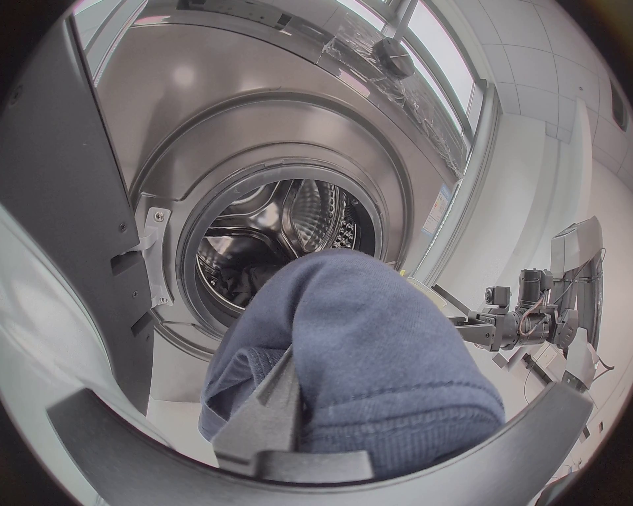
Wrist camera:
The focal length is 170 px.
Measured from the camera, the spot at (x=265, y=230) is 48.3 cm away.
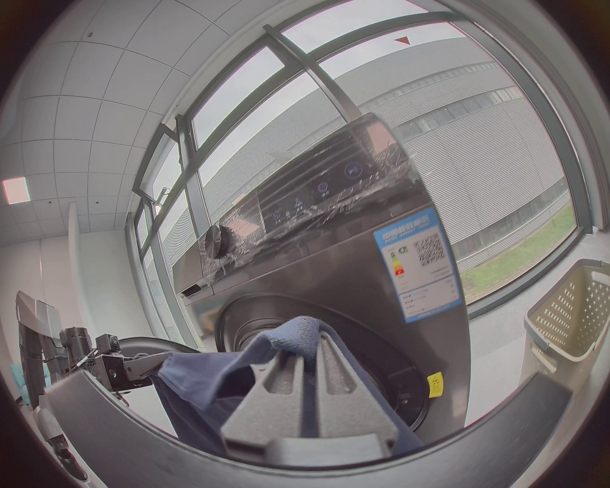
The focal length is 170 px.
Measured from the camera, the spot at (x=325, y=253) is 19.0 cm away.
